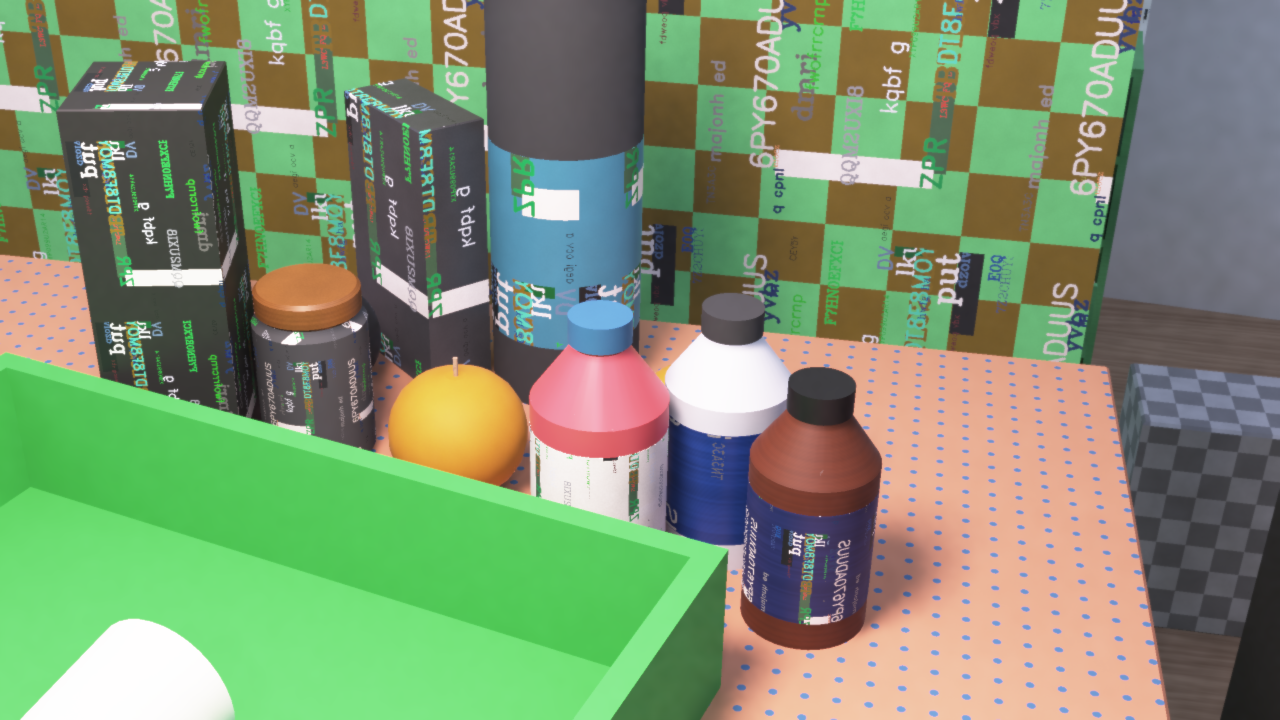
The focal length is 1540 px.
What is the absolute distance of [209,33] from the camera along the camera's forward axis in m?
1.188

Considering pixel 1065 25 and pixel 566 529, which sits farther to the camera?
pixel 1065 25

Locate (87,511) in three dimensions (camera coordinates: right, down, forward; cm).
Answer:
(-28.5, 7.8, 79.6)

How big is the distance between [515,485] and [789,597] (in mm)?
192

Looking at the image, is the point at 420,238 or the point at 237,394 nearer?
the point at 237,394

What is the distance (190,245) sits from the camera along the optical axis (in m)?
0.747

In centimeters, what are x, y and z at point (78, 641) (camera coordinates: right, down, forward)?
(-25.6, 12.9, 70.4)

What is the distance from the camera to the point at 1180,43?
2821 mm

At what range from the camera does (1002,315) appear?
1.177 meters

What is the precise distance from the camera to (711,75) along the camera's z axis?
1130mm

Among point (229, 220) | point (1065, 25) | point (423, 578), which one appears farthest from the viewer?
point (1065, 25)

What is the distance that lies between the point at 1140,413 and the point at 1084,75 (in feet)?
3.437

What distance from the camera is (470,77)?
3.824 feet

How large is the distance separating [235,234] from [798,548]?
1.096 ft

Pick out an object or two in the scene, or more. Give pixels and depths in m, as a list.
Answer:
- bottle (810,517): 0.679 m
- box (162,229): 0.741 m

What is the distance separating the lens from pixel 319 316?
0.790 metres

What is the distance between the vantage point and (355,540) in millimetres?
729

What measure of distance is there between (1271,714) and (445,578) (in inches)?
21.79
